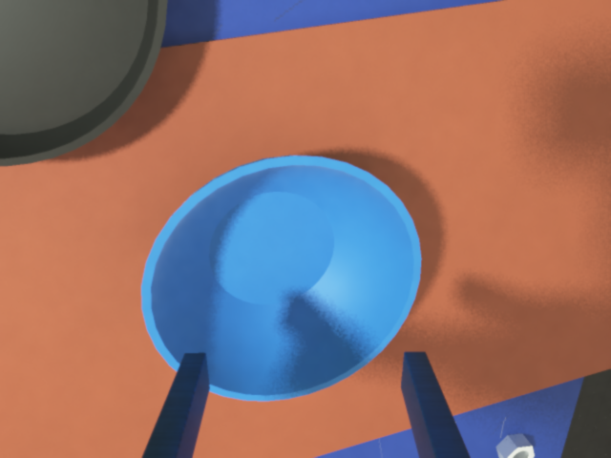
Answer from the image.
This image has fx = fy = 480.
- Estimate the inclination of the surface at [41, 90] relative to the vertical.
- 90 deg
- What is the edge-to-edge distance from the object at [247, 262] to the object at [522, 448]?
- 16.8 centimetres
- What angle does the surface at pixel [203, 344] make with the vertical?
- 27 deg
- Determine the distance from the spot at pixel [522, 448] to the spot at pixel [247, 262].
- 22.6 centimetres
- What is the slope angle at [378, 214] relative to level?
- 64 deg
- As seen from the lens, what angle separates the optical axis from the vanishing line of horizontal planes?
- 61 deg
